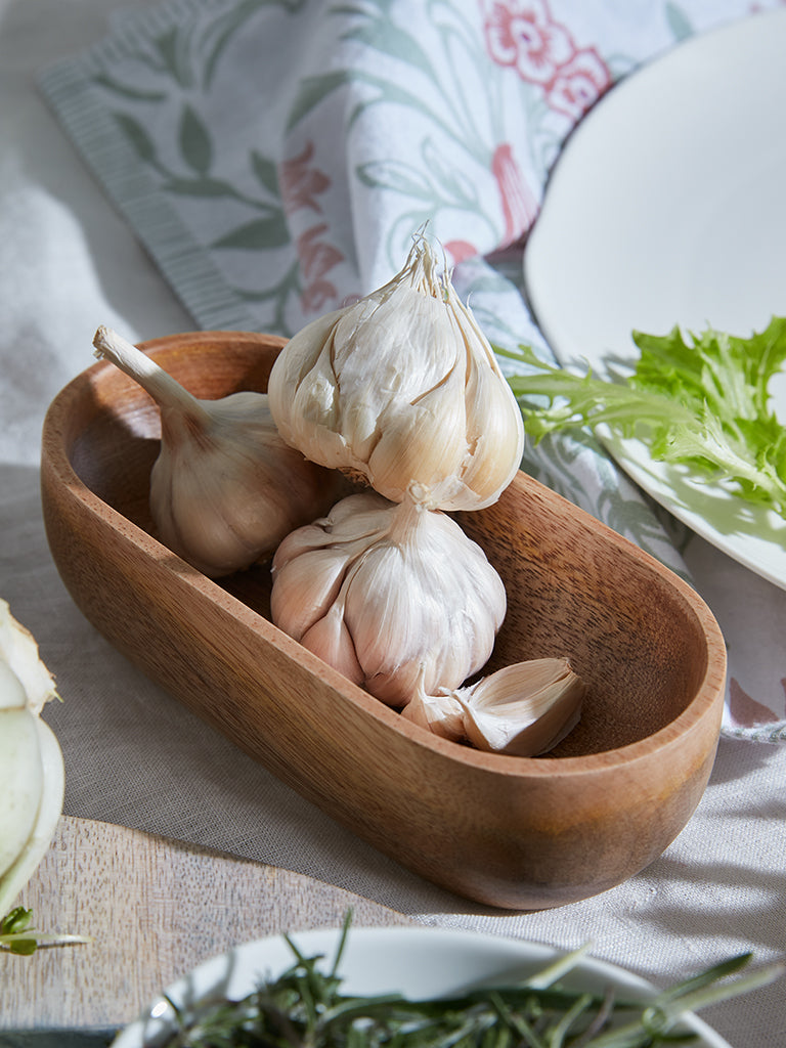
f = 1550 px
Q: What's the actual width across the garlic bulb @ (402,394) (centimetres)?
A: 5.9
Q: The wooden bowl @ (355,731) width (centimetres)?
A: 9.0
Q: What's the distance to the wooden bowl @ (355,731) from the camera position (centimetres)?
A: 32.9
